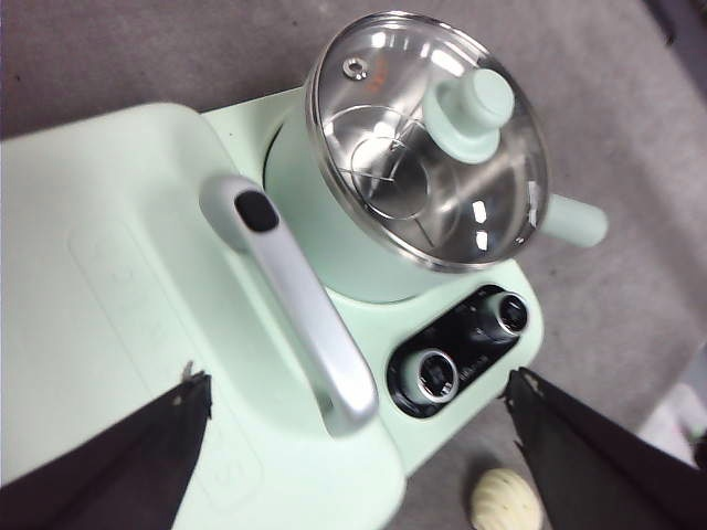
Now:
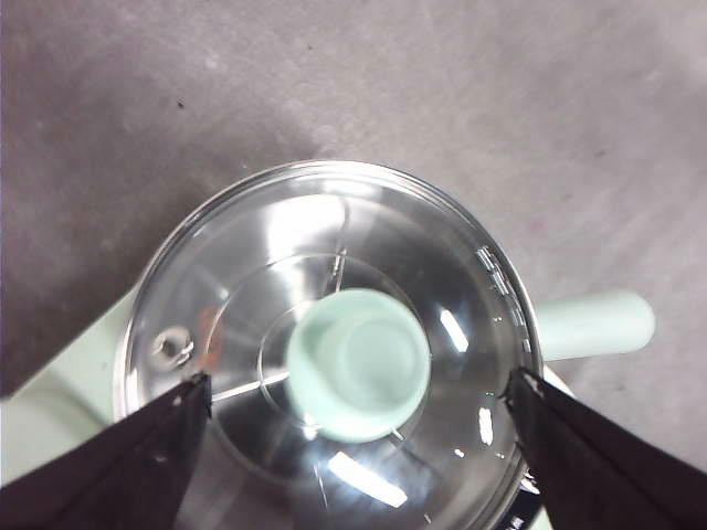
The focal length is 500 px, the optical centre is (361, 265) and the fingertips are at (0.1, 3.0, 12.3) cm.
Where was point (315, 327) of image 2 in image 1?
[445, 87]
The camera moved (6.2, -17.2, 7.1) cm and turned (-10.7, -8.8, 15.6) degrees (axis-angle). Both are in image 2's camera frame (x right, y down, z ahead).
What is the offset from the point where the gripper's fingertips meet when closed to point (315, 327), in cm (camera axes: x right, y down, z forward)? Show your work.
Match in image 1: (445, 87)
Lens distortion: small
Without the rotation = (445, 87) rotated by (10.7, 8.8, -15.6) degrees = (466, -64)
Parallax in y = -64 - 327 = -391 px
Pixels from centre = -64 - 265 = -329 px
Depth = (focal length * move down - pixels from centre * move ahead) / parallax = (500 * (-17.2) - (-329) * 7.1) / (-391) = (-8600 - (-2335.9)) / (-391) = -6264.1 / (-391) = 16.0 cm
Right of the camera = (x - centre x) * depth / focal length = (315 - 361) * 16.0 / 500 = -1.5 cm
Down from the camera = (y - centre y) * depth / focal length = (327 - 265) * 16.0 / 500 = 2.0 cm
From the fingertips = (right, down, depth) - fingertips = (-1.5, 2.0, 16.0) - (0.1, 3.0, 12.3) = (-1.6, -1.0, 3.7) cm
Between the fingers? no
